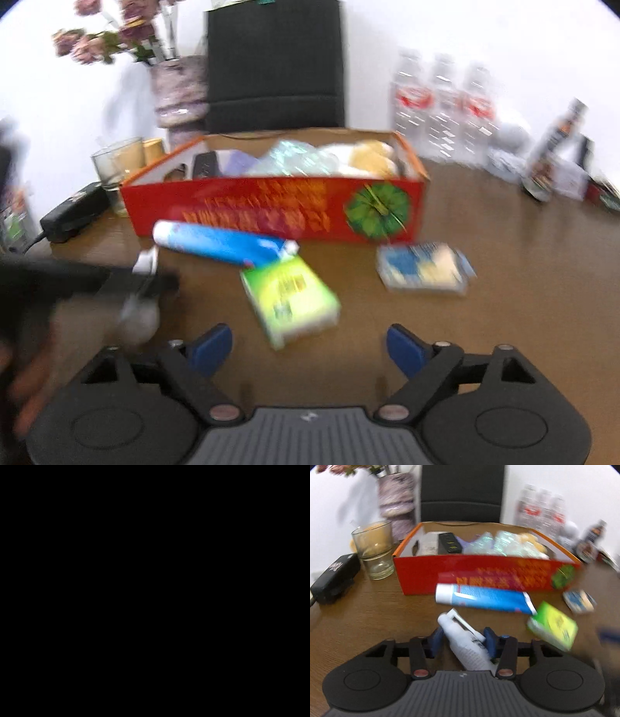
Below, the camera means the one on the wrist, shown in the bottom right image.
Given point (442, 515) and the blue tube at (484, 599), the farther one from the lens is point (442, 515).
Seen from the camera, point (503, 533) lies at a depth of 0.272 m.
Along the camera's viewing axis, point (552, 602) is 0.235 m out.
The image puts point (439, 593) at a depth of 0.203 m.
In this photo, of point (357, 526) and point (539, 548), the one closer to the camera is point (539, 548).
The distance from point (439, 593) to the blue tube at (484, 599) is 0.065 m.
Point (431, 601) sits 0.219 m from the camera.
